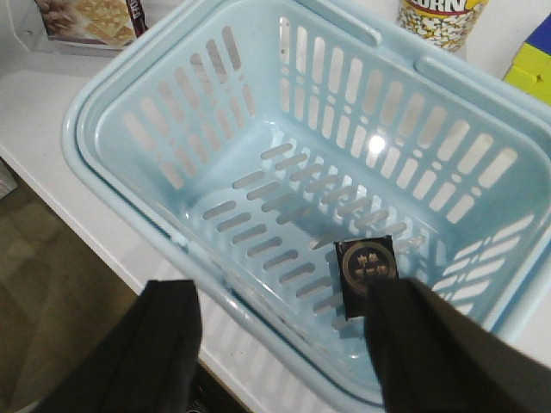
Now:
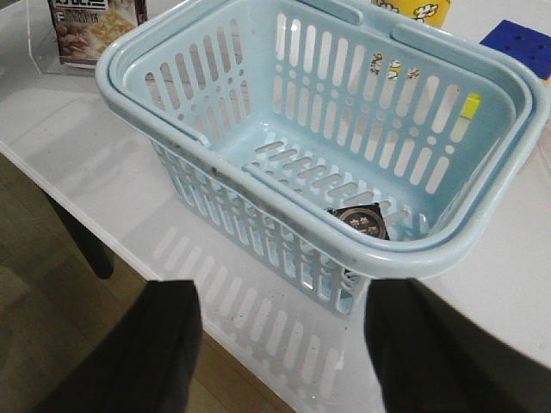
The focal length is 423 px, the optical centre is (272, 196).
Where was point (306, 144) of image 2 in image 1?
[317, 148]
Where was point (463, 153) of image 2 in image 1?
[491, 200]
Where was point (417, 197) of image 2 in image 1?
[437, 221]
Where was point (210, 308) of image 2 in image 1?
[209, 339]
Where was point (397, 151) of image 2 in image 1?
[416, 178]
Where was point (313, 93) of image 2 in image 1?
[324, 103]
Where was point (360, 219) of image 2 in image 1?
[368, 256]
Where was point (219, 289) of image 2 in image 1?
[221, 321]
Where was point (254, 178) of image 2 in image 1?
[235, 297]
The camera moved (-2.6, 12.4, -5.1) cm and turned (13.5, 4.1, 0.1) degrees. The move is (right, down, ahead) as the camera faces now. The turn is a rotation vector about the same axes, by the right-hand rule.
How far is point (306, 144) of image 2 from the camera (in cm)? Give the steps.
Match in image 1: (317, 148)
Lens distortion: small
Corrected for the turn = (317, 148) rotated by (-13.5, -4.1, -0.1) degrees = (286, 248)
Disparity in y = 248 - 144 = 104 px
Pixels from centre = 248 - 196 = 52 px
Depth = (focal length · move down - pixels from centre · move ahead) / disparity = (423 · 12.4 - 52 · (-5.1)) / 104 = (5245.2 - (-265.2)) / 104 = 5510.4 / 104 = 53.0 cm
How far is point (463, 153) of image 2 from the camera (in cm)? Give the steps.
Match in image 1: (491, 200)
Lens distortion: small
Corrected for the turn = (491, 200) rotated by (-13.5, -4.1, -0.1) degrees = (460, 300)
Disparity in y = 300 - 153 = 147 px
Pixels from centre = 300 - 196 = 104 px
Depth = (focal length · move down - pixels from centre · move ahead) / disparity = (423 · 12.4 - 104 · (-5.1)) / 147 = (5245.2 - (-530.4)) / 147 = 5775.6 / 147 = 39.3 cm
